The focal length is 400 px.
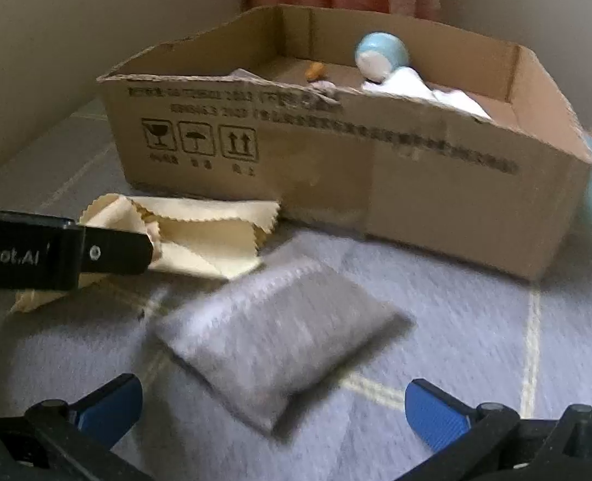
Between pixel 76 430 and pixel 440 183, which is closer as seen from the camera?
pixel 76 430

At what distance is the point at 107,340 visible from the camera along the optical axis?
0.166 m

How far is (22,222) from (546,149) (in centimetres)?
18.7

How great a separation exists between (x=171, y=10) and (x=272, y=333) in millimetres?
515

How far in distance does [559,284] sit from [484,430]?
160 millimetres

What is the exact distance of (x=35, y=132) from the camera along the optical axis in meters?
0.334

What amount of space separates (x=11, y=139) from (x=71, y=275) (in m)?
0.299

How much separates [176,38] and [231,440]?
544 millimetres

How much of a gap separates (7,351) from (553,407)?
25.7cm

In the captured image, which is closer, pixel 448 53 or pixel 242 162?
pixel 242 162

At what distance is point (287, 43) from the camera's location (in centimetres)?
39.3

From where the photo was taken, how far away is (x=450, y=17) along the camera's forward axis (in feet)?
2.931

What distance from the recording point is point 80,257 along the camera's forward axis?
114mm

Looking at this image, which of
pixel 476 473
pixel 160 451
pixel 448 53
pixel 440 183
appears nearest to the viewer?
pixel 476 473

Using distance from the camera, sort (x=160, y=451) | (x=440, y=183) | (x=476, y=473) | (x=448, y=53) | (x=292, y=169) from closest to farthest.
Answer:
(x=476, y=473), (x=160, y=451), (x=440, y=183), (x=292, y=169), (x=448, y=53)

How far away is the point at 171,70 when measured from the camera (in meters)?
0.255

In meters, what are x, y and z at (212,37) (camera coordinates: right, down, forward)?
(-0.063, -0.161, 0.290)

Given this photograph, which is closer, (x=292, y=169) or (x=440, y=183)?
(x=440, y=183)

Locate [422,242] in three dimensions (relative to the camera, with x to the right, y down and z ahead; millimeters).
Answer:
(63, 0, 198)

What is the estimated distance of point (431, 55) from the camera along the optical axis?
35.2 centimetres

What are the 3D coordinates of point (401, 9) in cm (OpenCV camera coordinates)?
(19.1, -41.7, 63.3)

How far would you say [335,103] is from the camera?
16.5cm

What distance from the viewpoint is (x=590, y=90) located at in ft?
2.788
